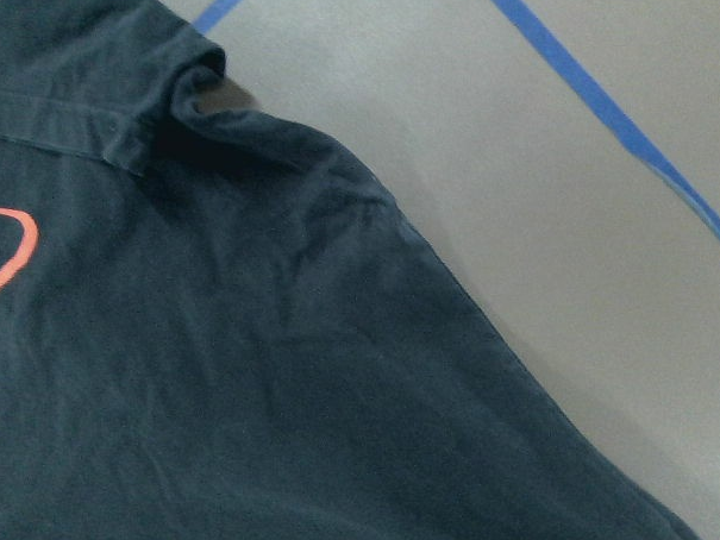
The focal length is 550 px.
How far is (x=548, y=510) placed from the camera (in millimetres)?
236

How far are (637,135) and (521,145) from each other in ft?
0.166

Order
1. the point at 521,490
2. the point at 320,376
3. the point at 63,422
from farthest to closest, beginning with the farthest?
the point at 63,422 → the point at 320,376 → the point at 521,490

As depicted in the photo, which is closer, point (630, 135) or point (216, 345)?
point (630, 135)

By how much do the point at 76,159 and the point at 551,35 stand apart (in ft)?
0.811

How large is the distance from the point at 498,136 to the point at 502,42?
0.045 meters

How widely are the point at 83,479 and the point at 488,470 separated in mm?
203

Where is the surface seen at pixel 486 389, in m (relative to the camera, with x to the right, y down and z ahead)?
(0.055, 0.053, 0.242)

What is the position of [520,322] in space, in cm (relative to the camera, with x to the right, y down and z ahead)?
(7.5, 2.5, 25.6)

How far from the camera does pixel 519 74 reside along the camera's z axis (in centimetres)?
25.9

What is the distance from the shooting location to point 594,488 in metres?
0.230

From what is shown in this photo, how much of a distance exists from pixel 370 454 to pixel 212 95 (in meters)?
0.197

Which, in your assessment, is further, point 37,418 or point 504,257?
point 37,418

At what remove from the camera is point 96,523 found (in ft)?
0.901

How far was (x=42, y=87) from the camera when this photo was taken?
11.26 inches

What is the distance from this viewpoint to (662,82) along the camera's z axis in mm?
248

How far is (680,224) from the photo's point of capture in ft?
0.803

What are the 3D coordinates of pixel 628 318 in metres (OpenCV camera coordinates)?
(0.121, 0.022, 0.248)

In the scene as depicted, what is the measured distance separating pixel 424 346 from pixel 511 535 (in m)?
0.091

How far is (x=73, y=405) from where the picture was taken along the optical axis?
0.287 metres

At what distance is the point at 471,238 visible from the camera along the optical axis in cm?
26.1

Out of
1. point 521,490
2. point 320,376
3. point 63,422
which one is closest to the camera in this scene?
point 521,490
